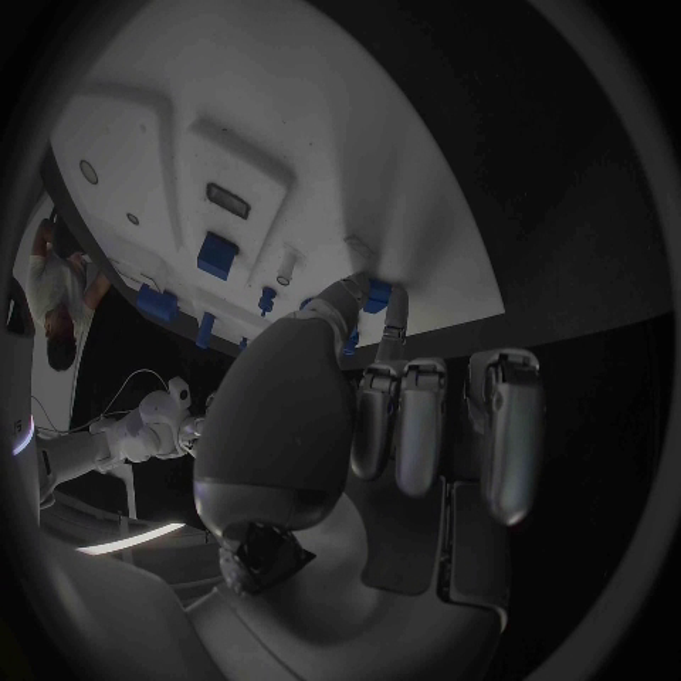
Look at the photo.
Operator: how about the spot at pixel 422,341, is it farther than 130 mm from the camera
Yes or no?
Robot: yes
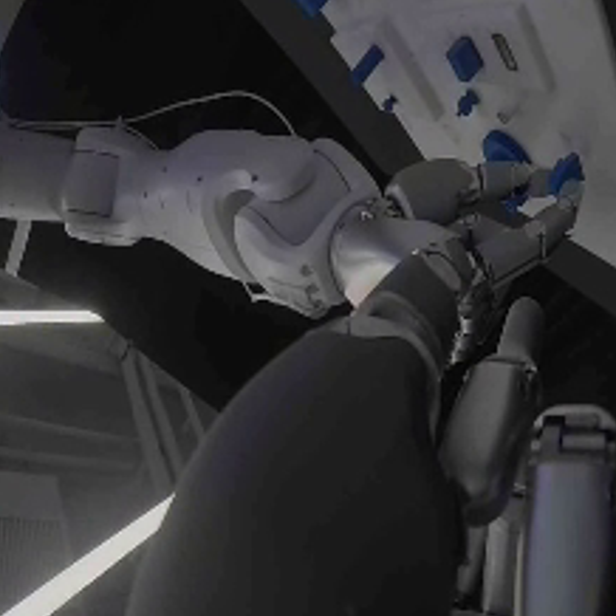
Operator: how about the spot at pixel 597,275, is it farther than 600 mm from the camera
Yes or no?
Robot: no
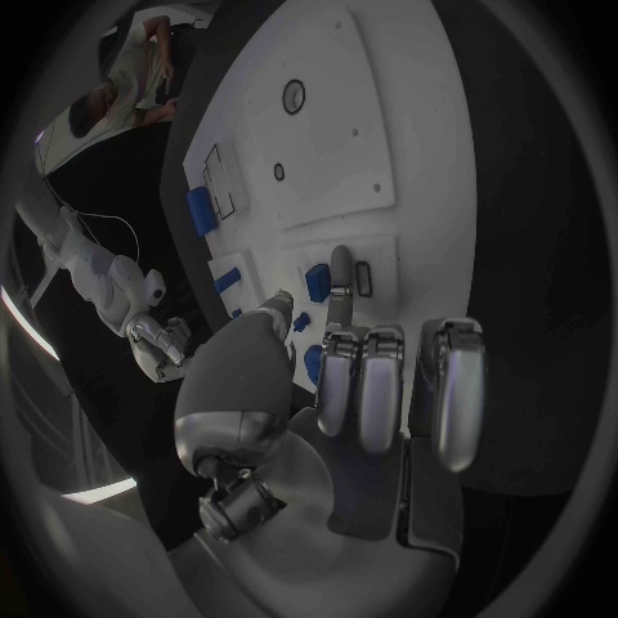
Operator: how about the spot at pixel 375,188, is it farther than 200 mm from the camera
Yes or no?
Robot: no
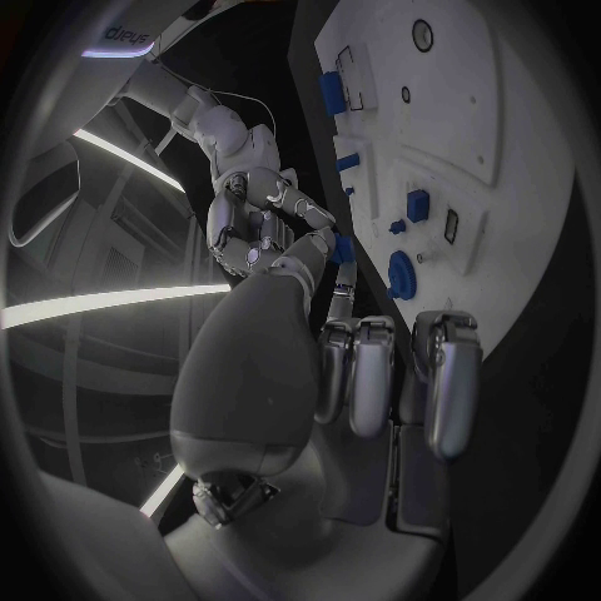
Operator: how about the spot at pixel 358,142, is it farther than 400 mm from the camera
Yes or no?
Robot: no
